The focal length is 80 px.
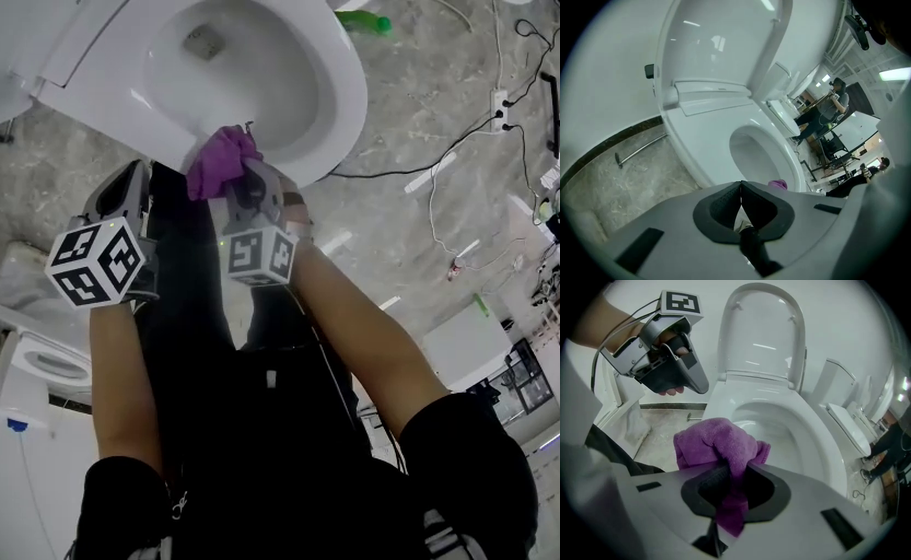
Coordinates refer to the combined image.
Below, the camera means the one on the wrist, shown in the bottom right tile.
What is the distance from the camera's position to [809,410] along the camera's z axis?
252mm

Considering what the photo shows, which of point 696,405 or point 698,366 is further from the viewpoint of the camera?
point 696,405

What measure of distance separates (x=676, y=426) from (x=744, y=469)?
932mm

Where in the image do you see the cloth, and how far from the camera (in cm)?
[718,442], 9.7 cm

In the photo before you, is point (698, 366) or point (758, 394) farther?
point (758, 394)

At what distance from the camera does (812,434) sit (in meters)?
0.19

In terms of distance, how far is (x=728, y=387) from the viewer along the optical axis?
0.31m

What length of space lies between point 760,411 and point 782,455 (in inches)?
8.36

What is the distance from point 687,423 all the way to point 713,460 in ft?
2.83

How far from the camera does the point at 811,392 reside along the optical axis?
73.7 cm

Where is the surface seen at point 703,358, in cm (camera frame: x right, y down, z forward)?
(-29.3, -53.2, 59.1)

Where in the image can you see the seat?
[823, 438]

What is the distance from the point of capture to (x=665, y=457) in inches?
20.20

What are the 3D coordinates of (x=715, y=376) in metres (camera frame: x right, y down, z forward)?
(-0.201, -0.402, 0.702)

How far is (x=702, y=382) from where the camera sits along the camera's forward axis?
0.13 m

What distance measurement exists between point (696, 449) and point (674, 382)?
11.4 centimetres

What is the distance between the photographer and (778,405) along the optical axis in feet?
0.93

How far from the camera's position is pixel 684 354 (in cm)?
8.7

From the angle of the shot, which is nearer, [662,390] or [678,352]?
[678,352]
